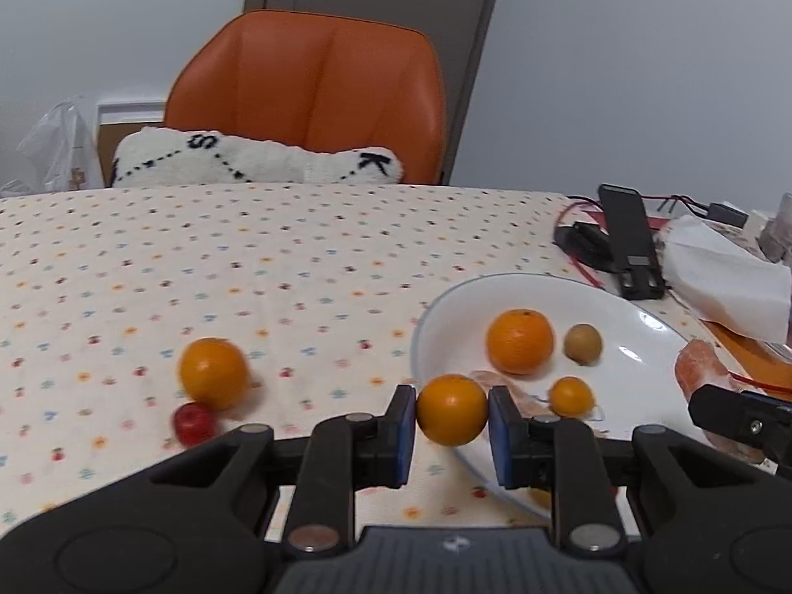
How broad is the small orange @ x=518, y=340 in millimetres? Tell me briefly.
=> 41 mm or so.
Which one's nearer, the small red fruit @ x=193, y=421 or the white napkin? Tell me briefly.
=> The small red fruit, I think.
